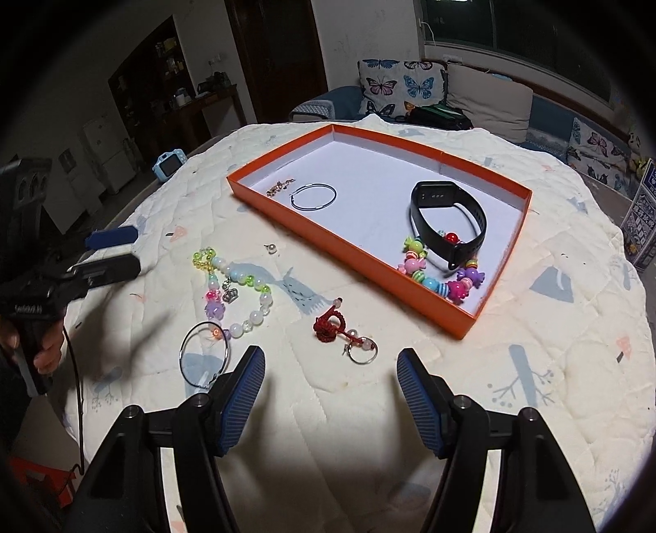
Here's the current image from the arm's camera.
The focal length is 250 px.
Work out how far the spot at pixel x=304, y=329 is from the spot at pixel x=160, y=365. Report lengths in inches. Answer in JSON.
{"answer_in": 4.8}
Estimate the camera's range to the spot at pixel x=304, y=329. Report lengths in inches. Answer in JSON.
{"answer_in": 6.6}
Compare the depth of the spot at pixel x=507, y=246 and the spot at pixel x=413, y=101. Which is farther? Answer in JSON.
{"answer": "spot at pixel x=413, y=101"}
